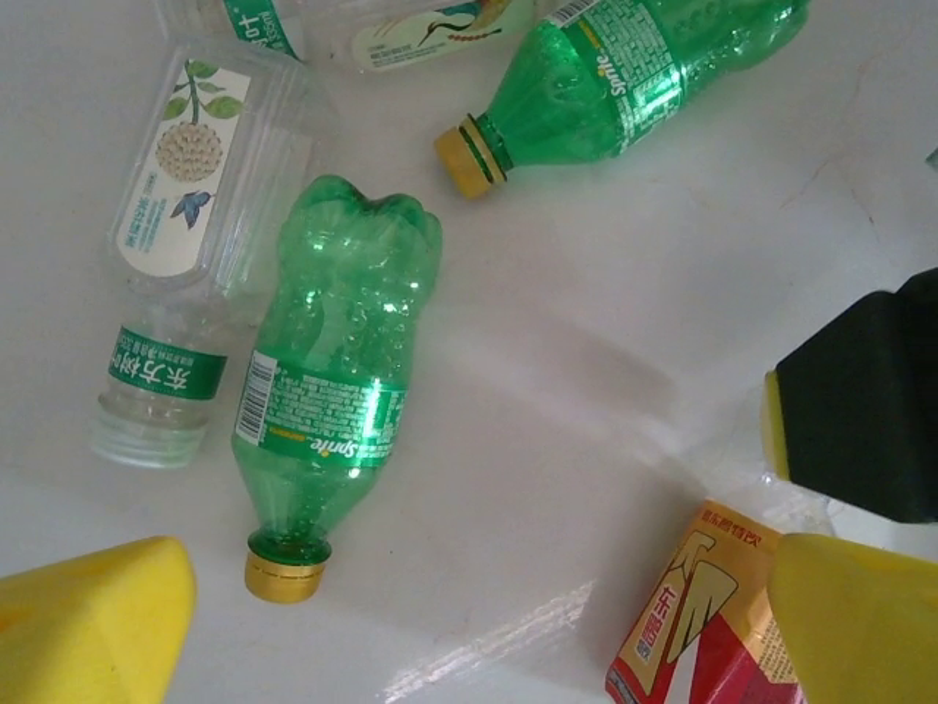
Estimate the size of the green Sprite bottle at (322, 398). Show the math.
True size ≈ 15.3 cm
Edge pixels: (271, 600), (372, 201)
Size in the image = √((372 - 271)² + (600 - 201)²) = 412 px
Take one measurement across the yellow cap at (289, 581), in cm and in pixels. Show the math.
True size ≈ 2.8 cm
Edge pixels: (245, 574), (319, 586)
Size in the image = √((319 - 245)² + (586 - 574)²) = 75 px
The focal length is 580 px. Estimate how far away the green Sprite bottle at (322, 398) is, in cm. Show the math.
Depth = focal length · true size / size in the image = 580 · 15.3 / 412 = 21.5 cm
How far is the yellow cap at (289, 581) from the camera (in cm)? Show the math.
Depth = focal length · true size / size in the image = 580 · 2.8 / 75 = 21.7 cm
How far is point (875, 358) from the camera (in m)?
0.148
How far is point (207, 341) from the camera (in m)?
0.215
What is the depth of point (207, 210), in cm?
19.9
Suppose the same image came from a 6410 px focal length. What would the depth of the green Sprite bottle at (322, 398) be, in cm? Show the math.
Depth = focal length · true size / size in the image = 6410 · 15.3 / 412 = 238.0 cm
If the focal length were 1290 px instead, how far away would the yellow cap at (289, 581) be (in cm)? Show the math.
Depth = focal length · true size / size in the image = 1290 · 2.8 / 75 = 48.2 cm
